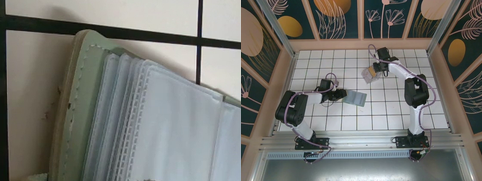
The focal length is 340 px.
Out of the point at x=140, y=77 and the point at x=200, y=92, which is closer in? the point at x=140, y=77
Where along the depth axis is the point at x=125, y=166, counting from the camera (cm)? 11 centimeters
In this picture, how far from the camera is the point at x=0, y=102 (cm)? 9 centimeters
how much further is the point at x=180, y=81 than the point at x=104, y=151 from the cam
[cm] 3 centimeters
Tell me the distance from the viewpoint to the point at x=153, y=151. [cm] 12 centimeters
